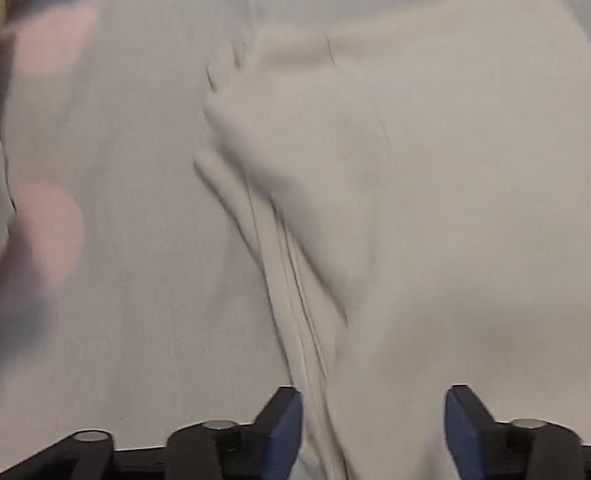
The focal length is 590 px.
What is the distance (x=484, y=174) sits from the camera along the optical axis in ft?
0.85

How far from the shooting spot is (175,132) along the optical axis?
1.033 feet

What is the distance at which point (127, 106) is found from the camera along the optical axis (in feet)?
1.06

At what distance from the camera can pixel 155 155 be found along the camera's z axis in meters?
0.31

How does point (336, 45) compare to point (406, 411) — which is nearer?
point (406, 411)

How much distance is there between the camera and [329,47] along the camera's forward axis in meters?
0.32

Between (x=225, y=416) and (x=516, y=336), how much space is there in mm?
125

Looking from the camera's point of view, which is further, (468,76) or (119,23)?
(119,23)

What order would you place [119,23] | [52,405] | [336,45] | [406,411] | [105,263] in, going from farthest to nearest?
[119,23], [336,45], [105,263], [52,405], [406,411]

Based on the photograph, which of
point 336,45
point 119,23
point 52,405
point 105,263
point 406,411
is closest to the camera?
point 406,411

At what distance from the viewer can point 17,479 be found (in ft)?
0.26

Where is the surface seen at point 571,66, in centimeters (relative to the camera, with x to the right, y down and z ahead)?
(15.1, -10.0, 29.3)

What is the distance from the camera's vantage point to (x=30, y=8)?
14.62 inches

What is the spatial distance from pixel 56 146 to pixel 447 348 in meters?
0.23

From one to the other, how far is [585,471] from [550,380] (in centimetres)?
14.4

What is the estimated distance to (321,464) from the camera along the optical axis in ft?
0.76

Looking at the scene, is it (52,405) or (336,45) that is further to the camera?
(336,45)

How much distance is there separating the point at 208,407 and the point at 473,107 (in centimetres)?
19.1

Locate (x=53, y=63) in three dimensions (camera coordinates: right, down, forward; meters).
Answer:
(-0.156, -0.112, 0.342)

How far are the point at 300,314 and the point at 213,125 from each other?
4.49 inches

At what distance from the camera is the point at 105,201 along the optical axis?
0.29 m

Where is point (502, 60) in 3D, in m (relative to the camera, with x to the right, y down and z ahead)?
(0.111, -0.100, 0.298)

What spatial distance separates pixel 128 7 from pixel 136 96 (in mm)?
90
